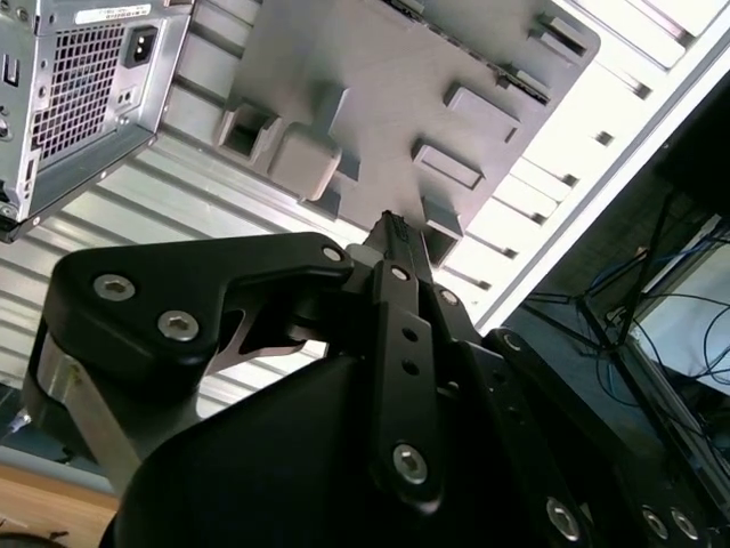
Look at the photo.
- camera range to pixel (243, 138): 334 mm
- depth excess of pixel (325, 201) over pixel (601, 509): 266 mm
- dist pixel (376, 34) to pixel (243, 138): 120 mm
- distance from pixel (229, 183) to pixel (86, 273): 318 mm
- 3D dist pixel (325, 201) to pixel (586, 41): 208 mm
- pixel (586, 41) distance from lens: 290 mm
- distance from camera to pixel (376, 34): 311 mm
